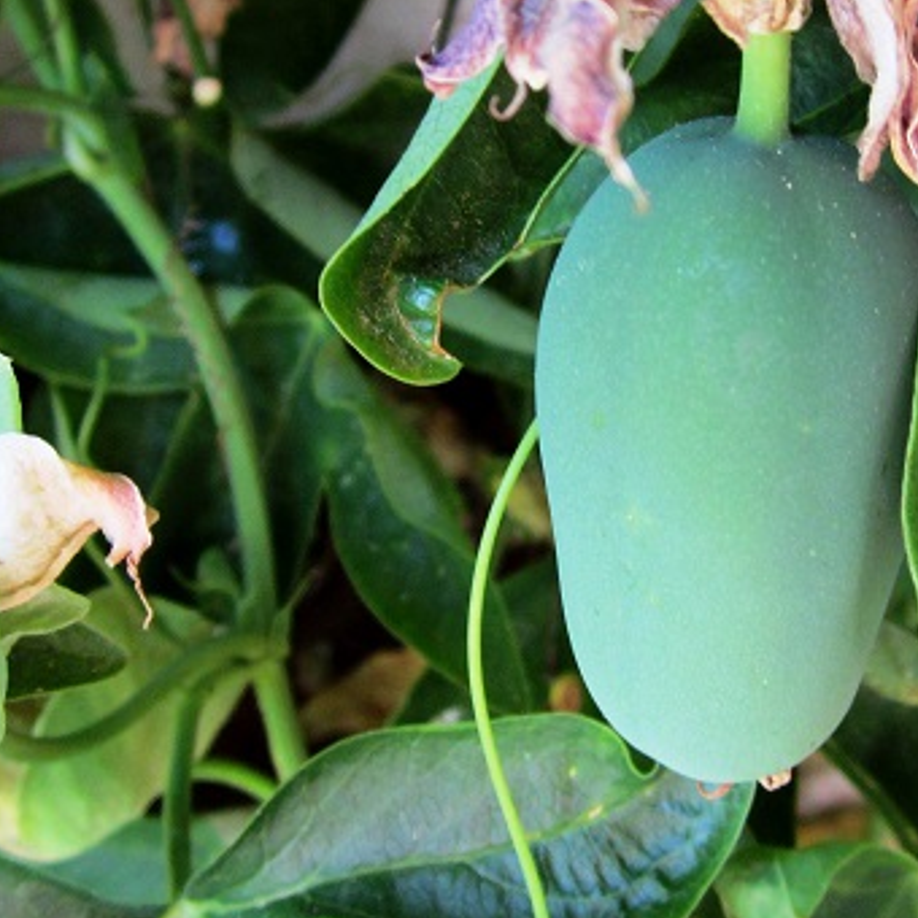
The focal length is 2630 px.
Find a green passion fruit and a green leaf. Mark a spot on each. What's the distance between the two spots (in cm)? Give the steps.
Green passion fruit: pixel (730, 444), depth: about 22.5 cm
Green leaf: pixel (465, 849), depth: about 28.3 cm
Gap in the image plane: about 5.1 cm
Depth gap = 28.3 - 22.5 = 5.8 cm
Straight-line distance = sqrt(gap in the image plane^2 + depth gap^2) = sqrt(5.1^2 + 5.8^2) = 7.7 cm
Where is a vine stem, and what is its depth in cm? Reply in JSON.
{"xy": [174, 276], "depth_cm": 31.9}
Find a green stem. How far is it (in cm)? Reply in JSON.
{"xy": [492, 735], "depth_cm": 27.8}
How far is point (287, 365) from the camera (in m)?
0.336
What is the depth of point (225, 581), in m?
0.326
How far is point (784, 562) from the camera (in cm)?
22.8
